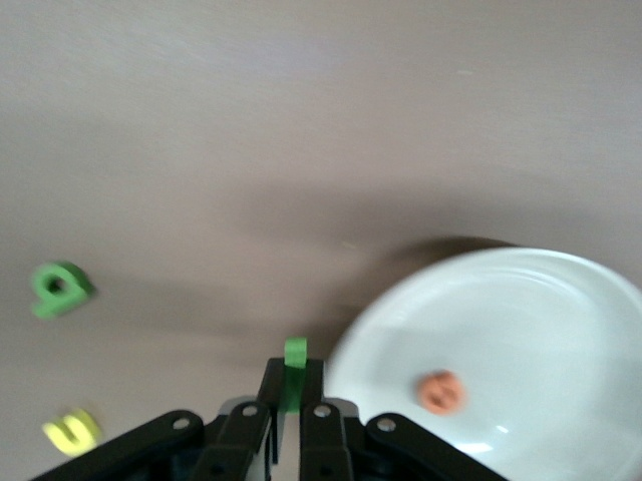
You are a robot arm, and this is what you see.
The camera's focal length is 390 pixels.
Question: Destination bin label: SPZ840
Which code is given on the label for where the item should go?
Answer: SPZ840

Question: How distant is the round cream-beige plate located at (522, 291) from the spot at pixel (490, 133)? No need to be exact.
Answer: 9 centimeters

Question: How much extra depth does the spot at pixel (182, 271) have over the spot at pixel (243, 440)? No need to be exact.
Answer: 11 centimeters

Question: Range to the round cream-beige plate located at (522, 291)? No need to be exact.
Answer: 22 centimeters

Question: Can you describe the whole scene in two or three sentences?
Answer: A black gripper reaches in from the bottom of the view over a plain, light greyish surface, with a green piece between its jaws. A round white plate on the right holds a small orange piece. On the left, a green piece and a yellow piece, both shaped like letters or numbers, lie on the surface.

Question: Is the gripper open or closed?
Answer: Closed on a green piece

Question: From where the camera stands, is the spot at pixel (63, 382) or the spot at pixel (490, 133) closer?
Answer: the spot at pixel (490, 133)

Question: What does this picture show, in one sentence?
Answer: It shows a black gripper above a pale surface with a white plate and several small, colourful letter- or number-like pieces.

